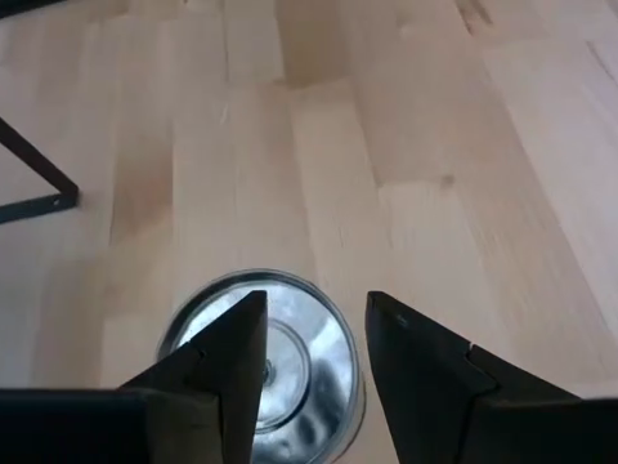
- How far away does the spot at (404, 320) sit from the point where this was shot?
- The range from the camera to the spot at (404, 320) is 0.088 meters.
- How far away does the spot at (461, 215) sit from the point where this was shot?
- The range from the camera to the spot at (461, 215) is 0.257 meters.
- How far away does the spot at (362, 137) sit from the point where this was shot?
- The range from the camera to the spot at (362, 137) is 0.292 meters.
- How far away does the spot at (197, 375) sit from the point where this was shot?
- The range from the camera to the spot at (197, 375) is 0.060 meters.
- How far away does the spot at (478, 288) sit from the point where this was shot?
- The range from the camera to the spot at (478, 288) is 0.237 meters.
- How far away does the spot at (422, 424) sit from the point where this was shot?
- The range from the camera to the spot at (422, 424) is 0.074 meters.
